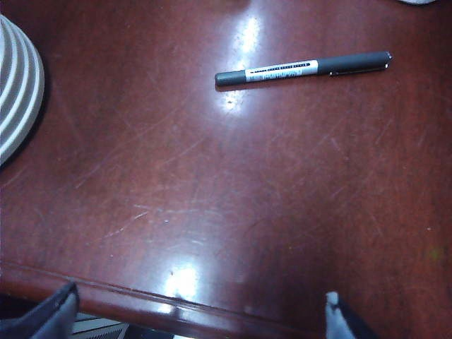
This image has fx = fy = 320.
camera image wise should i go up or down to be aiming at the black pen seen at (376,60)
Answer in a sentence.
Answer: Go up.
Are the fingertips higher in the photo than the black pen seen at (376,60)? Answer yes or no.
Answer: No.
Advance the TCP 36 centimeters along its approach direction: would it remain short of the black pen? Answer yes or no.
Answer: No
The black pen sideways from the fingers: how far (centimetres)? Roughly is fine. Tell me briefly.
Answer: Around 12 centimeters right.
